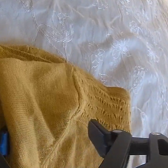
Query: At what distance from the camera does the point at 37,135 appear (millimeters)? Leave out the unit.
Result: 124
Query: So how far away from us is the mustard-yellow knit garment at 38,95 in this picture (millimeters)? Leave out the unit.
Result: 139
Query: Depth to the point at 99,104, please. In millimeters, please. Leave out the unit.
Result: 192
Query: Find which of the point at 165,132 and the point at 22,38 lies farther from the camera.
Result: point at 165,132
Query: So how far away from us is the point at 150,154 in this picture (millimeters)? Leave out the unit.
Result: 76
Query: Which is closer to the camera if you compare the point at 161,59 and the point at 38,93?
Result: point at 38,93
